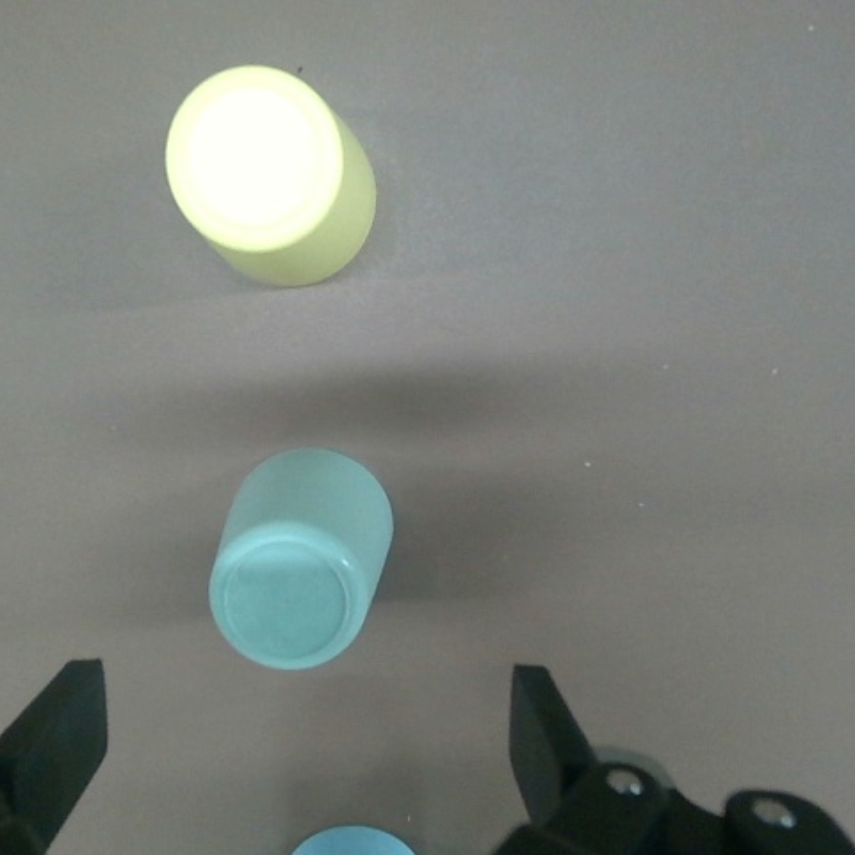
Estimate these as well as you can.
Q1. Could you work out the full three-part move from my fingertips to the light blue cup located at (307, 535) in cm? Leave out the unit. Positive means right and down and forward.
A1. [-0.7, -1.5, 7.7]

